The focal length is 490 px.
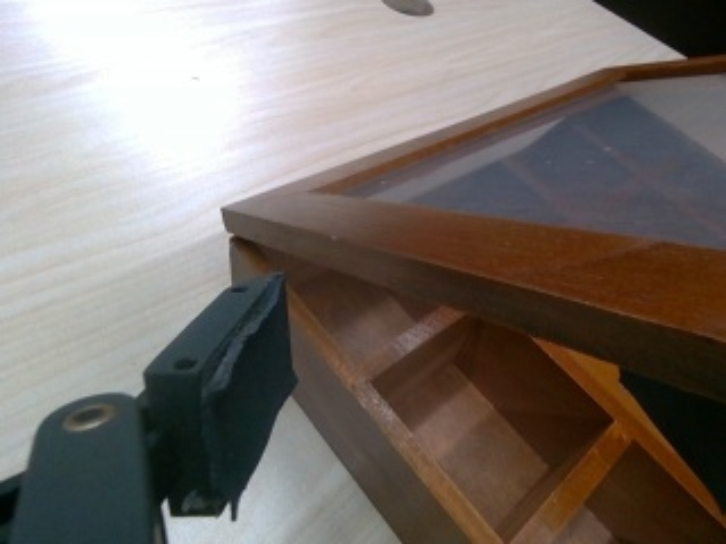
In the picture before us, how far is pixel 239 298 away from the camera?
92mm

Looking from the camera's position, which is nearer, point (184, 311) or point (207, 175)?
point (184, 311)

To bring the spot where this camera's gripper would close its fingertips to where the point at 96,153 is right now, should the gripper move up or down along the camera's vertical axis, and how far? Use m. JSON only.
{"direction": "up", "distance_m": 0.068}

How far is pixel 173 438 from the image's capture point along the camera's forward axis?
0.237ft

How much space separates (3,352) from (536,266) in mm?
194

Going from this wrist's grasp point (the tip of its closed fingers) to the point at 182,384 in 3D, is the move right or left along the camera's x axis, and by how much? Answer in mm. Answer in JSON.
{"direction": "left", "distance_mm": 45}

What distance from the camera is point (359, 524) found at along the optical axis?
170 mm

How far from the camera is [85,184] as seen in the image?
0.246 metres

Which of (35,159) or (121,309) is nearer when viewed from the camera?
(121,309)

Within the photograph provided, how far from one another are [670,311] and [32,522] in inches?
3.09

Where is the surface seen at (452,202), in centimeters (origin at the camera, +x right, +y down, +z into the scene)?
(3.3, -2.5, 17.7)

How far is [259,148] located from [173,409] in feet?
0.760

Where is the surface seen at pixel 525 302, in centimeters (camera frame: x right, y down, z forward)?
(2.6, 0.5, 7.8)

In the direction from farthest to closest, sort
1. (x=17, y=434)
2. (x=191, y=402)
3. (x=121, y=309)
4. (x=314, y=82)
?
(x=314, y=82), (x=121, y=309), (x=17, y=434), (x=191, y=402)

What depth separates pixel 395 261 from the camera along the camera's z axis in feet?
0.337

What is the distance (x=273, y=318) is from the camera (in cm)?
9.3

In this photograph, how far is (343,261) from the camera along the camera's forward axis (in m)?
0.127

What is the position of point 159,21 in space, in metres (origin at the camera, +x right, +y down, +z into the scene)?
(-0.137, -0.171, 0.348)

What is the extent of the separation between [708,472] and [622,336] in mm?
26

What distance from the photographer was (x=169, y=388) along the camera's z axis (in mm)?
71

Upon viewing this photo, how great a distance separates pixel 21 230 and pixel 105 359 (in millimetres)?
77

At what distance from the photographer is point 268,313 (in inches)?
3.56

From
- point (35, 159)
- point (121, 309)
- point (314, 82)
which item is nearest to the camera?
point (121, 309)

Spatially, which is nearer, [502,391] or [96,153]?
[502,391]

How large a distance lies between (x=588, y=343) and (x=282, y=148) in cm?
24.4

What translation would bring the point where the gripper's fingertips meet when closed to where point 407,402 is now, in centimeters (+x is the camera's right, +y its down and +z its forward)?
(-0.2, 4.5, 8.5)

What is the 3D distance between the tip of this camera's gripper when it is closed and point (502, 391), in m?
0.102
